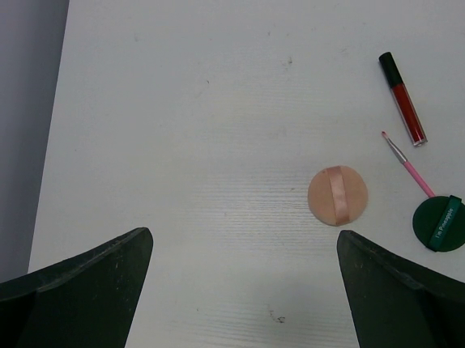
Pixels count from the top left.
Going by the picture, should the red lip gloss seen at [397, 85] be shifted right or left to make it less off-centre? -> Left
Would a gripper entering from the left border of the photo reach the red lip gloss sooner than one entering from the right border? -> No
